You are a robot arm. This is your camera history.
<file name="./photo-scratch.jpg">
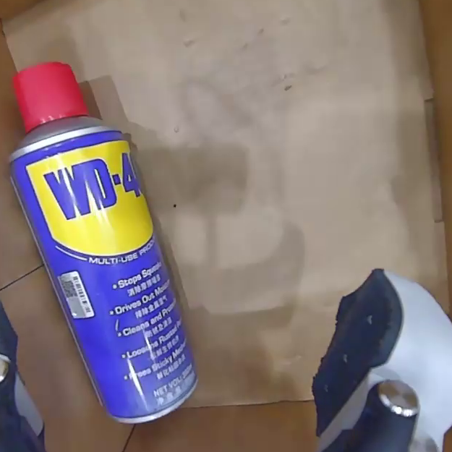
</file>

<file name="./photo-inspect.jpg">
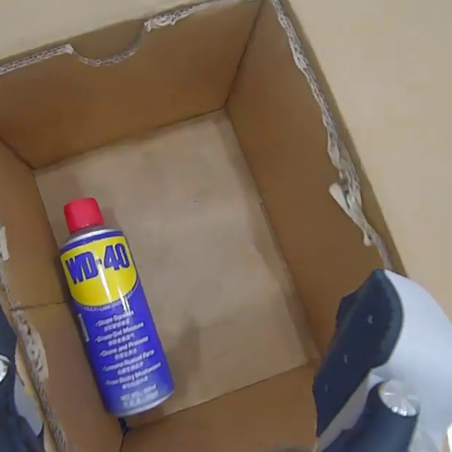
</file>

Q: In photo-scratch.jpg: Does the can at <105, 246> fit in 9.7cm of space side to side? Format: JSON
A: {"estimate": true}
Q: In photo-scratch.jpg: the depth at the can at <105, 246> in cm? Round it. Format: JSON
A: {"estimate_cm": 17}
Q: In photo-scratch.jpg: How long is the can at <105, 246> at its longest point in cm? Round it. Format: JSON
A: {"estimate_cm": 20}
